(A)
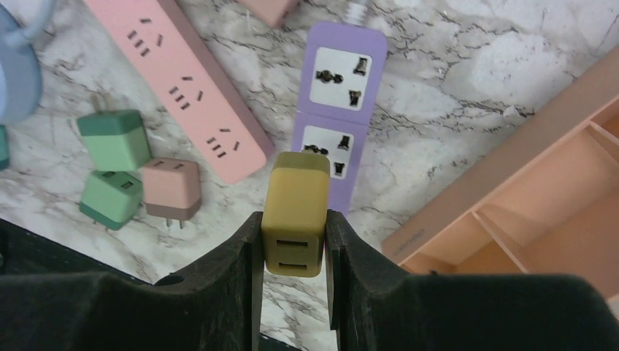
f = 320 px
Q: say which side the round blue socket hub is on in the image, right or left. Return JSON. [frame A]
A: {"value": "left"}
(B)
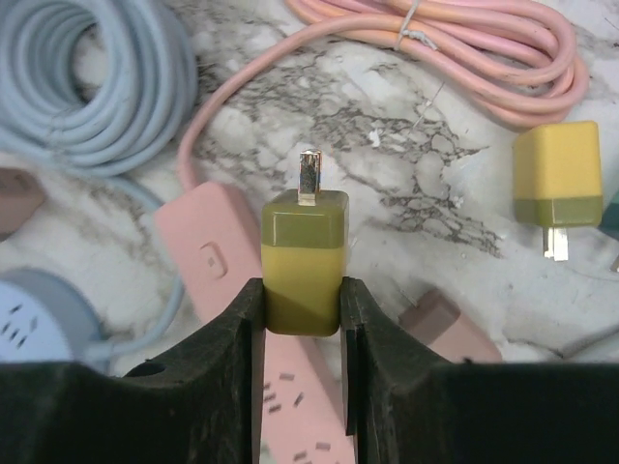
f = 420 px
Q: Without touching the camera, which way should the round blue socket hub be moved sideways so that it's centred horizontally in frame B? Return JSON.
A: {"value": "right"}
